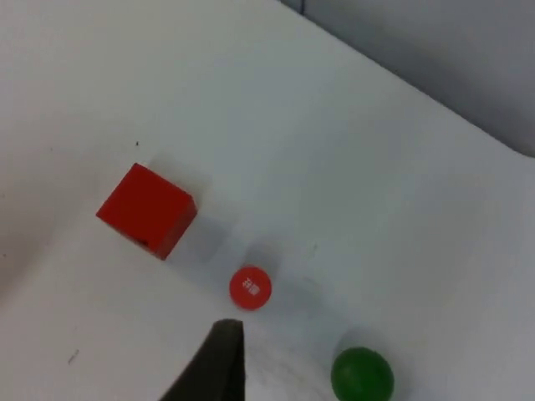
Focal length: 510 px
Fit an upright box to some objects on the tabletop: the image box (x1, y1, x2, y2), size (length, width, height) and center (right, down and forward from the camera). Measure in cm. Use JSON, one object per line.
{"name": "red cube", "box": [97, 164, 197, 260], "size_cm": [5.3, 4.9, 5.1], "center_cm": [-8.8, 1.3, 38.8]}

